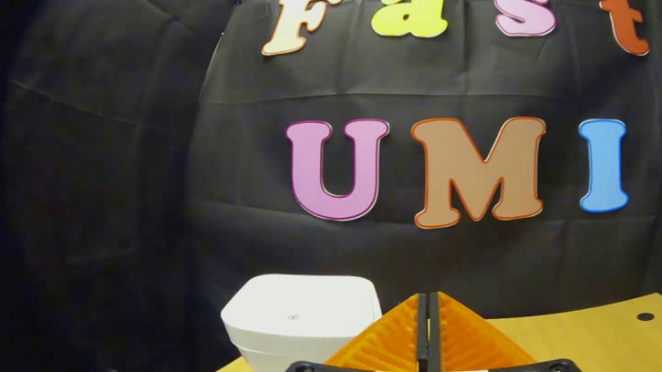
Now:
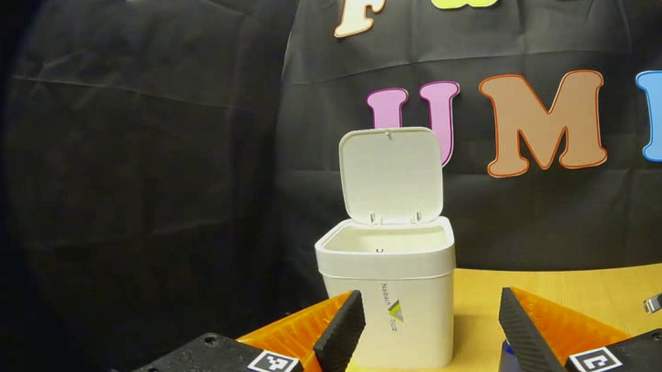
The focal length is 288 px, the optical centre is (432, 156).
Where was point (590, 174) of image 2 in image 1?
[524, 224]
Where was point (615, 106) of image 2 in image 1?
[556, 155]
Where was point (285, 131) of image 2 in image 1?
[198, 156]
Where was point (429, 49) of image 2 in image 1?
[361, 80]
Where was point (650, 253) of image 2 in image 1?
[587, 299]
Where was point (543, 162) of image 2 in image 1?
[476, 214]
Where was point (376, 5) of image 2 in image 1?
[312, 24]
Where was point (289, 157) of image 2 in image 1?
[200, 186]
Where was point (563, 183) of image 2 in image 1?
[495, 232]
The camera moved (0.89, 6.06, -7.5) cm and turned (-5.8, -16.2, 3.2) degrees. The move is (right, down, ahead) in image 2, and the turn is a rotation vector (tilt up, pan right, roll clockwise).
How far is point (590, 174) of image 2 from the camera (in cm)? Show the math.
Match in image 1: (524, 224)
Lens distortion: too large to triangulate
Estimated depth ~ 68.1 cm
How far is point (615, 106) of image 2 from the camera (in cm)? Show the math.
Match in image 1: (556, 155)
Lens distortion: too large to triangulate
Estimated depth ~ 63.9 cm
